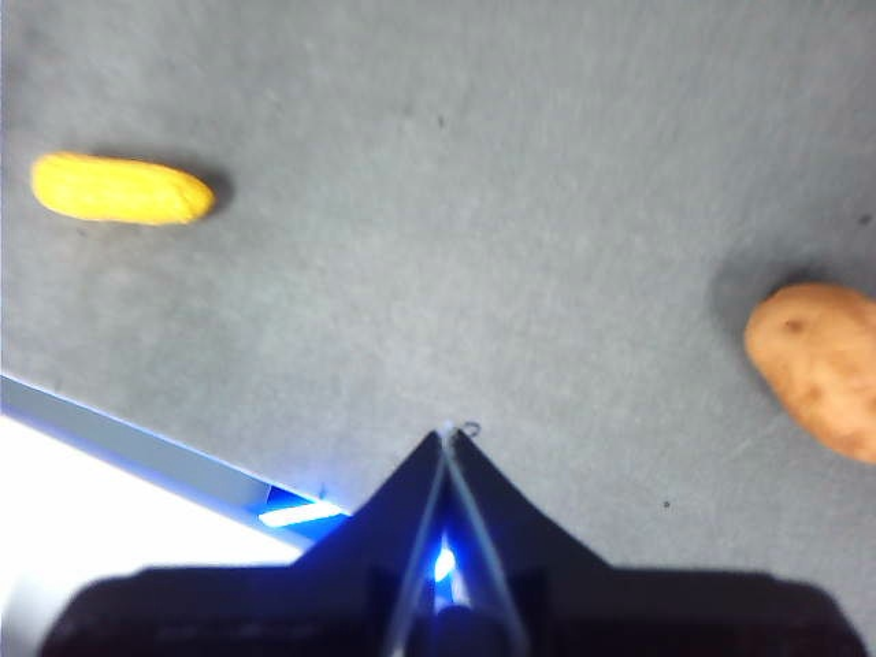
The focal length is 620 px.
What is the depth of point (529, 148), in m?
0.38
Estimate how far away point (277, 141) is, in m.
0.42
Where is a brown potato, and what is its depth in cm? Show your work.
Location: (817, 364)
Edges: (809, 282), (809, 433)
Span in the image = 433 − 282 = 151 px
Actual span ≈ 7.3 cm
Distance = focal length × actual span / span in the image = 620 × 7.3 / 151 = 30.0 cm
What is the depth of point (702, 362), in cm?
34.6
